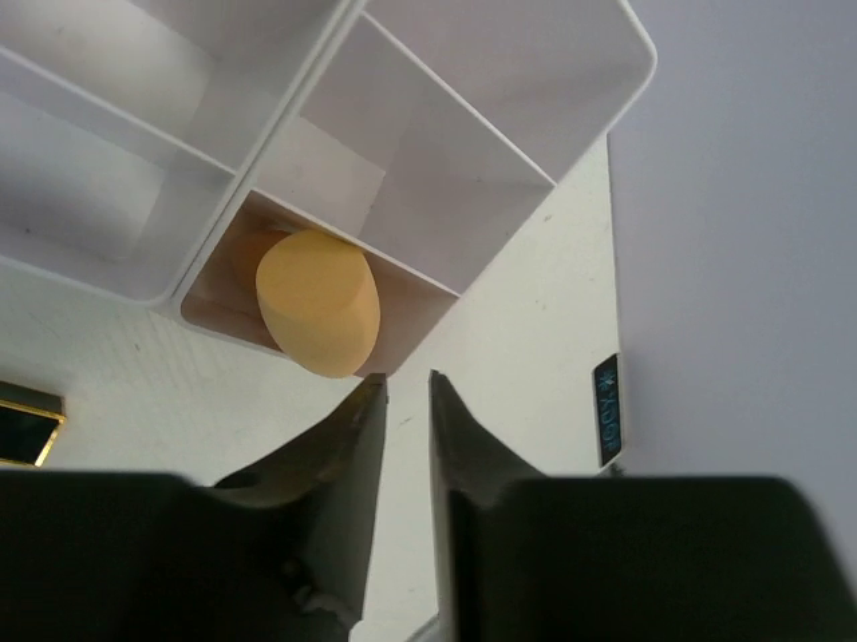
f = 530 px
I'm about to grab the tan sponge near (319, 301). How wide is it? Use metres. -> My estimate is 0.040 m.
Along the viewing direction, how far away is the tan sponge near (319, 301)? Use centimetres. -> About 17.5 cm from the camera.
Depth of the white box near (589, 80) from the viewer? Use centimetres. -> Somewhere near 18.7 cm.
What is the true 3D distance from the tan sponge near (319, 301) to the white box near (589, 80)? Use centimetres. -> About 12.4 cm apart.
